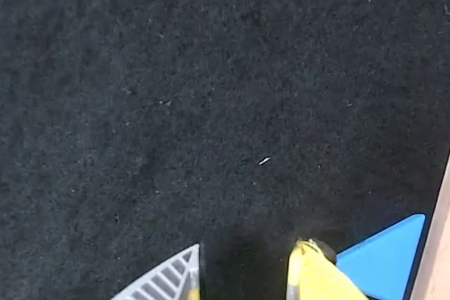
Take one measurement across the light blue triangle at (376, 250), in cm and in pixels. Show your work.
Real size: about 2.1 cm
Edge pixels: (354, 244), (413, 261)
Size in pixels = sqrt((413 - 354)^2 + (261 - 244)^2) = 61 px
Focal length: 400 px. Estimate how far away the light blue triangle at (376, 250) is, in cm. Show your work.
Depth = focal length * real size / size in pixels = 400 * 2.1 / 61 = 13.8 cm
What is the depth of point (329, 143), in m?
0.149
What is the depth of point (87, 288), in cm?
13.8
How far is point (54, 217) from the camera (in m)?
0.138
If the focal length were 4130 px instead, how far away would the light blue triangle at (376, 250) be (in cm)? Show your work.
Depth = focal length * real size / size in pixels = 4130 * 2.1 / 61 = 142.2 cm
